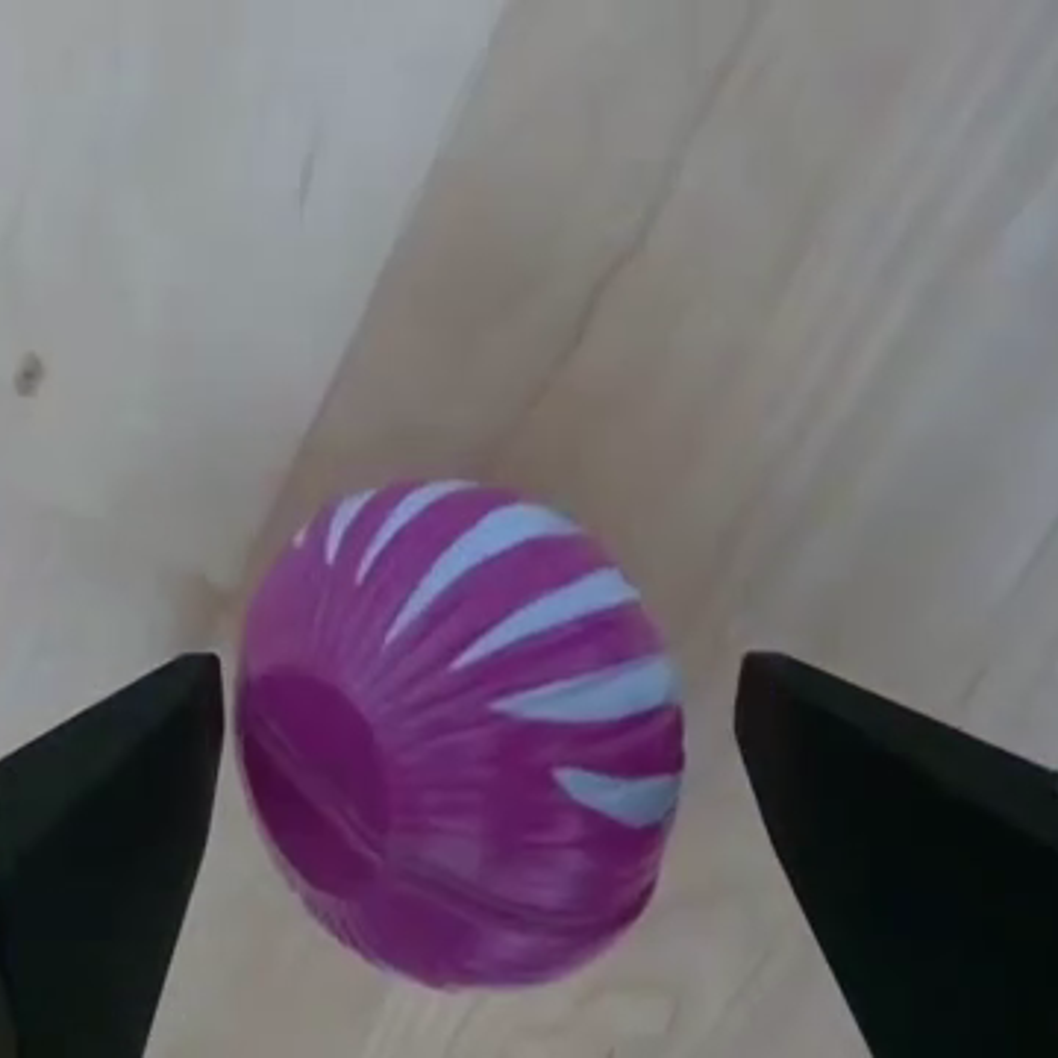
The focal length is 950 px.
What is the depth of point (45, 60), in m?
0.12
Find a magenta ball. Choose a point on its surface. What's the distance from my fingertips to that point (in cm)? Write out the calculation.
Where the fingertips would meet: at (489, 704), depth ≈ 11.0 cm
Magenta ball: at (459, 730), depth ≈ 9.1 cm
Ahead = object depth - fingertip depth = 9.1 - 11.0 = -1.9 cm
Right of the fingertips ≈ -0.5 cm
Down from the fingertips ≈ -0.1 cm
Straight-line distance = sqrt(ahead^2 + right^2 + down^2) = sqrt((-1.9)^2 + (-0.5)^2 + (-0.1)^2) = 2.0 cm
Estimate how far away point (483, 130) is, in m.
0.12
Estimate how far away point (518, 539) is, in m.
0.10
